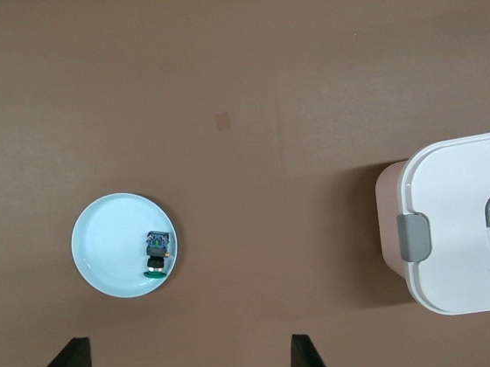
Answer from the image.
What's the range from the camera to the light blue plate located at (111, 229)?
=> 60.3 cm.
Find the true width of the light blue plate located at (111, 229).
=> 18.2 cm.
